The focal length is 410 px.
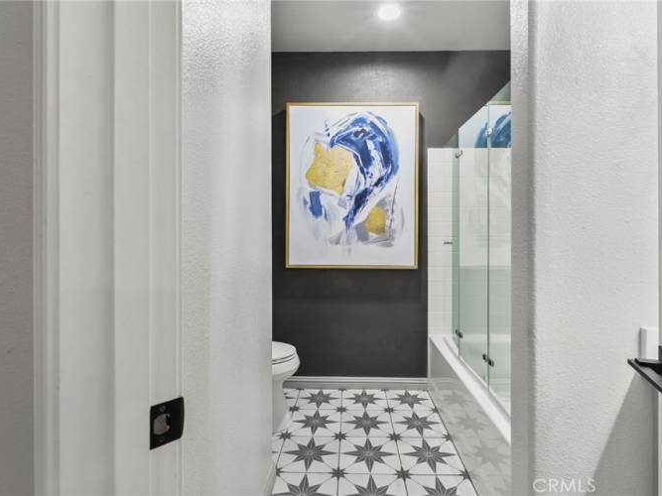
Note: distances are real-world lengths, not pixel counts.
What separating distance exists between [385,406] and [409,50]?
94.8 inches

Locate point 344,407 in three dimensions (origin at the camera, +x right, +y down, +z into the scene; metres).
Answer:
(0.09, 1.00, 2.58)

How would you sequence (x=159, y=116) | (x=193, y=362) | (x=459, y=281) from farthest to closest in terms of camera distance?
1. (x=459, y=281)
2. (x=193, y=362)
3. (x=159, y=116)

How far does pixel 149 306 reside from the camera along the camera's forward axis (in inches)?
20.9

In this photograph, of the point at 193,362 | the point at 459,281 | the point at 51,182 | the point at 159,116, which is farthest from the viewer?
the point at 459,281

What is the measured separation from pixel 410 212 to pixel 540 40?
6.12 feet

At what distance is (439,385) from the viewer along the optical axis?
252 centimetres

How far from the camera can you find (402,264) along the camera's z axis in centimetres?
286

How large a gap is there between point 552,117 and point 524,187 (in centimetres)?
18

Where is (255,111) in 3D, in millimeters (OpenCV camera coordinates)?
(-260, -474, 1440)

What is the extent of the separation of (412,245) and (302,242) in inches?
30.4

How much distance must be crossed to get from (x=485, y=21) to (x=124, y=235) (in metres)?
2.70

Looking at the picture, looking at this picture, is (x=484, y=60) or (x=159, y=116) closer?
(x=159, y=116)

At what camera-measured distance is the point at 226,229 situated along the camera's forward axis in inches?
45.6

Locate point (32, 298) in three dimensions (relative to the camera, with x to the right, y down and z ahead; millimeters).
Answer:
(-322, 54, 458)

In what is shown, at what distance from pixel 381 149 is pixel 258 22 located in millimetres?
1483

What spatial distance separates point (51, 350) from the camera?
0.45 m

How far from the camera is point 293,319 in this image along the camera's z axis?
2.96m

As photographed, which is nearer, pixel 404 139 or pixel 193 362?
pixel 193 362

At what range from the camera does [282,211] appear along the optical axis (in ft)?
9.66

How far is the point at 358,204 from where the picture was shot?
2.85 metres

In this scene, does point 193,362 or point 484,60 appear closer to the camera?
point 193,362

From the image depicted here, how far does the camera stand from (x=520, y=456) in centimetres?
106
